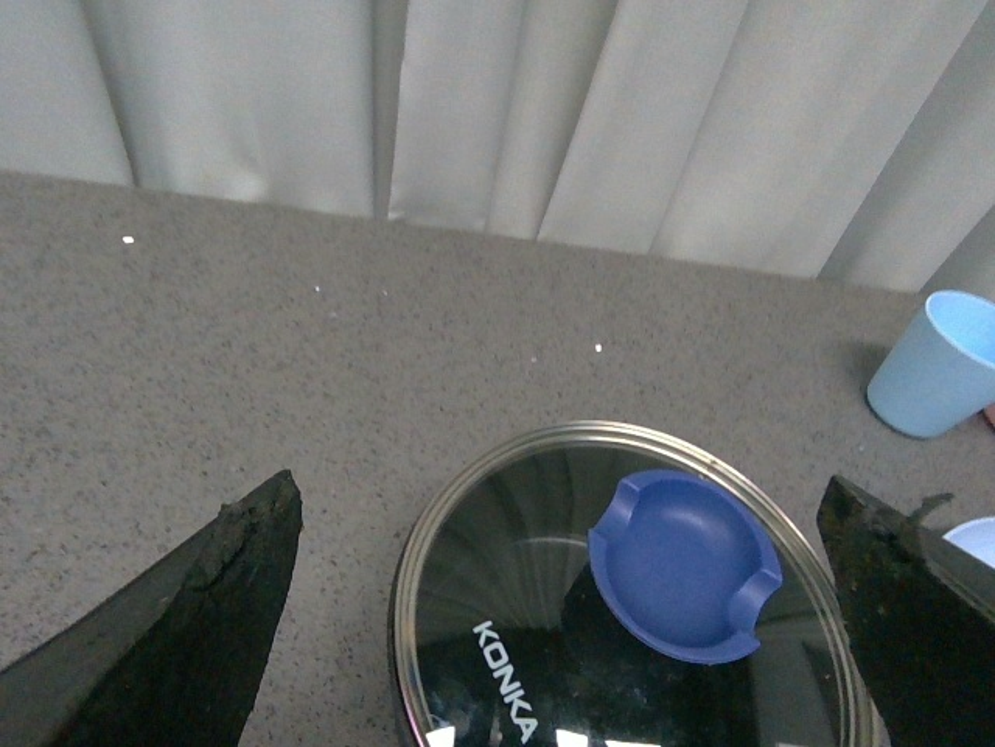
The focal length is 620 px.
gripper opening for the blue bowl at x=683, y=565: 5.1 cm
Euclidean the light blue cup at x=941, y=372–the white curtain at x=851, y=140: 18.7 cm
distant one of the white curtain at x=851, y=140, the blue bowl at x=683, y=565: The white curtain
